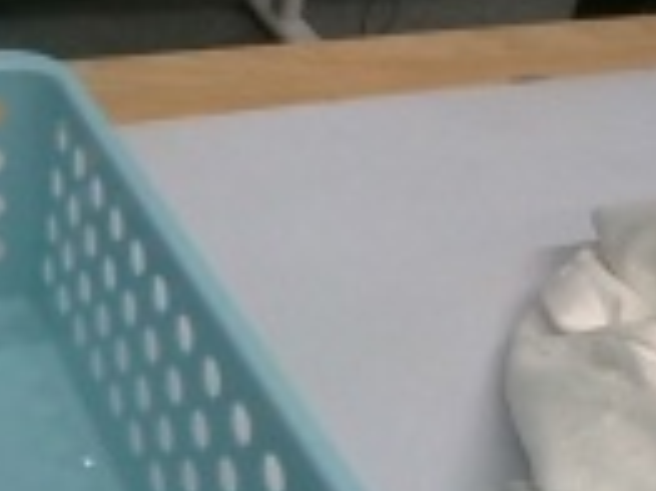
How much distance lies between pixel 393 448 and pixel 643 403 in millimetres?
73

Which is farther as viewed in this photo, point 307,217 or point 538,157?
point 538,157

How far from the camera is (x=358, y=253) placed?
40.4 centimetres

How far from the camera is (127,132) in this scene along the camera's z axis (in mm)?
447

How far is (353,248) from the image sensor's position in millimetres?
408

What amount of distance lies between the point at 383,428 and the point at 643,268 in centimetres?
11.0

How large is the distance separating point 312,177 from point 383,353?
0.351 ft

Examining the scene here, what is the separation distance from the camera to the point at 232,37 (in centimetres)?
199.9

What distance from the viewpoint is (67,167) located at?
0.31 m

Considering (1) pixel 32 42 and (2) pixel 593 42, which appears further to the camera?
(1) pixel 32 42

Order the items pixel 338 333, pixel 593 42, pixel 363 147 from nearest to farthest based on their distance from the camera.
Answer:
1. pixel 338 333
2. pixel 363 147
3. pixel 593 42

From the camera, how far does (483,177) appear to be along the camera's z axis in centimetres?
46.8

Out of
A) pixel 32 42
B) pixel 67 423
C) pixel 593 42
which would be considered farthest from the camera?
pixel 32 42

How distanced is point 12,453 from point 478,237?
8.10 inches

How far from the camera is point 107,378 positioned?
0.29m

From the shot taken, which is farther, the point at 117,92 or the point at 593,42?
the point at 593,42

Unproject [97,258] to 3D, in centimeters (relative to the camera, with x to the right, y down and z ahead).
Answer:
(-6.2, 0.3, 29.2)

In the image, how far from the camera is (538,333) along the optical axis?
1.176 feet

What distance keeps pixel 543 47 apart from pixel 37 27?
1.42 m

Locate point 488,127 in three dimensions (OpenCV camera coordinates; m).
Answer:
(0.074, -0.055, 0.508)

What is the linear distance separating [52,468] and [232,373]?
3.59 inches

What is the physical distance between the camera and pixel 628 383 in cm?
31.5

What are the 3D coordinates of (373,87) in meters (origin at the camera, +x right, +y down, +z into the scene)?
(0.023, -0.082, 0.567)
